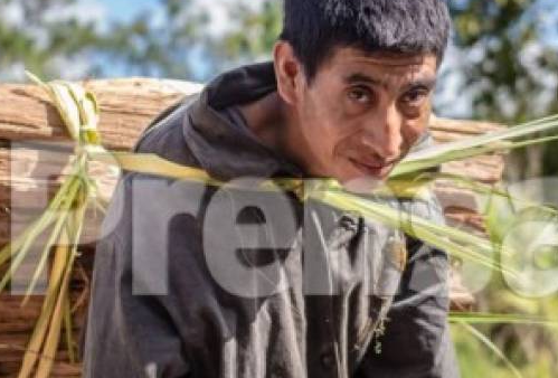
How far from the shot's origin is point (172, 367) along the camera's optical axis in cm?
154

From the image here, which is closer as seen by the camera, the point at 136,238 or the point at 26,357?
the point at 136,238

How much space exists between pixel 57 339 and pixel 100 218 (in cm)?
27

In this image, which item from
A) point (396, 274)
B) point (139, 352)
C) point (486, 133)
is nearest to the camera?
point (139, 352)

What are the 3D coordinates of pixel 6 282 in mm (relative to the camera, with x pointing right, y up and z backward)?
(-544, -186, -2088)

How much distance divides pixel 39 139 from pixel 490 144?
90 cm

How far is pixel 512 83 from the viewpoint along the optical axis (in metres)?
7.50

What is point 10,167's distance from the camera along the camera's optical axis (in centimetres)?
204

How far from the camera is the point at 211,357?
160cm

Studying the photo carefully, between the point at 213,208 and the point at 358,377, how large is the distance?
1.59ft

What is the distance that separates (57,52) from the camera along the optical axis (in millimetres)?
25725

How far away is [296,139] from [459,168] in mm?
672

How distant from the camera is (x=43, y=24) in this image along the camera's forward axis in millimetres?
25715

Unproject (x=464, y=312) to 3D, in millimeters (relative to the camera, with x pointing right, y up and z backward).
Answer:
(391, -261, -2271)

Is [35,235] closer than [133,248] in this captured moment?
No

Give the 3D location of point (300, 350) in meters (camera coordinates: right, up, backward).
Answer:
(0.03, -0.26, -1.70)

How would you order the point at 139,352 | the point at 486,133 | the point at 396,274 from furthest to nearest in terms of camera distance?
the point at 486,133
the point at 396,274
the point at 139,352

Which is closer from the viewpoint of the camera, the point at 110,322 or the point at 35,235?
the point at 110,322

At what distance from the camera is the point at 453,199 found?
2294 mm

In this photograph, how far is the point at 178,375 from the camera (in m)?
1.56

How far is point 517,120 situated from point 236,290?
252 inches

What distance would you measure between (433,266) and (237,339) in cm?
45

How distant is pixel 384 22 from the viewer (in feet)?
4.93
